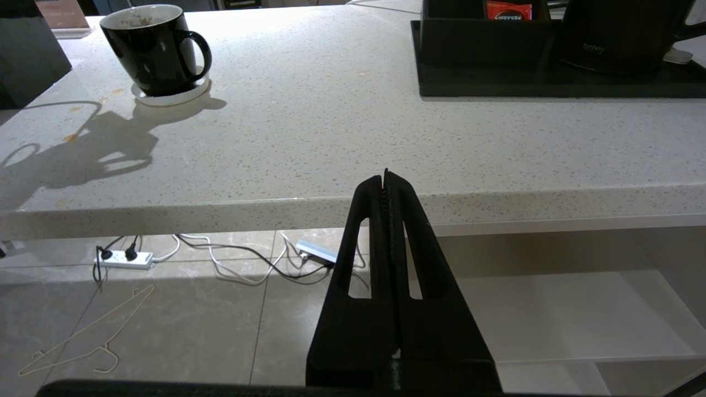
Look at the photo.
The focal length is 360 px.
Say how much deeper the point at <658, 274> sits than the cup at <151, 50>.
a: 29.5 centimeters
b: 20.9 centimeters
a
Say how much deeper the point at <36, 106> sits than the point at <146, 47>.
a: 6.4 centimeters
b: 9.5 centimeters
c: 14.2 centimeters
a
Say how much deeper the point at <644, 41> sits than the point at <540, 220>.
a: 5.7 centimeters
b: 9.6 centimeters
b
What's the z-distance of the point at <203, 112> from the camera?
a: 81.8 centimeters
b: 43.1 centimeters
b
